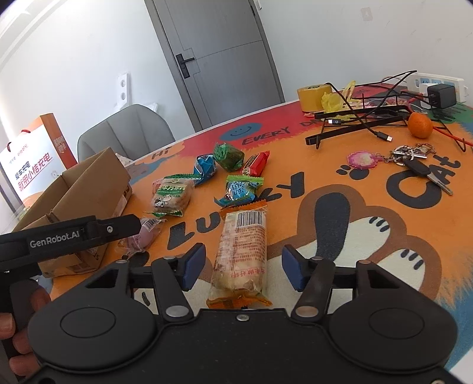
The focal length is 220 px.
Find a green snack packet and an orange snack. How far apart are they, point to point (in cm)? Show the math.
Green snack packet: at (230, 157), depth ≈ 29.9 cm
Orange snack: at (419, 124), depth ≈ 22.8 cm
Offset across the image ≈ 27.4 cm
Depth offset = 29.9 - 22.8 = 7.1 cm
Straight-line distance = √(offset across the image² + depth offset²) = √(27.4² + 7.1²) = 28.3 cm
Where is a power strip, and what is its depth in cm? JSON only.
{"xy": [416, 79], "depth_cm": 35.2}
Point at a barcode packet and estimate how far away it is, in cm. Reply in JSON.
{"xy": [239, 273], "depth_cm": 11.8}
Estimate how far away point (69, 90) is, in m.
1.417
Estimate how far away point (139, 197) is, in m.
0.358
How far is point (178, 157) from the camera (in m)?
0.458
